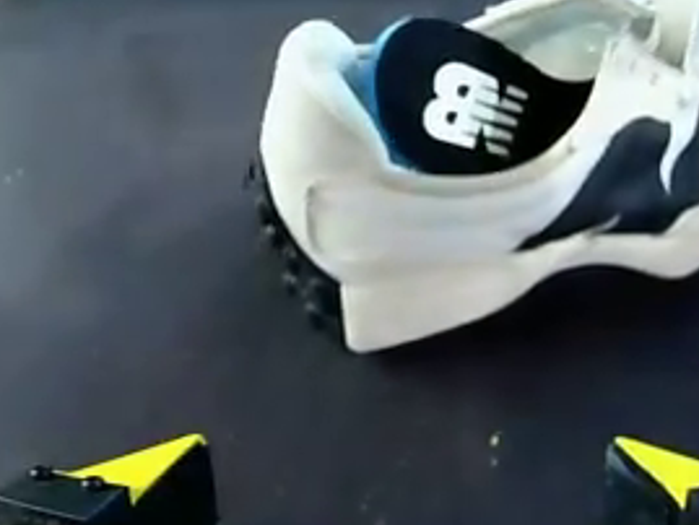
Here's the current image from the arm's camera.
distance from camera to the point at (572, 235)?
a. 19.3 cm
b. 8.6 cm
c. 12.9 cm
Answer: a.
Depth comparison between the point at (318, 58) and the point at (666, 362): which is farther?
a. the point at (666, 362)
b. the point at (318, 58)
Answer: a.
I wonder if the point at (492, 326) is further away from the camera than the point at (287, 92).
a. No
b. Yes
Answer: b.
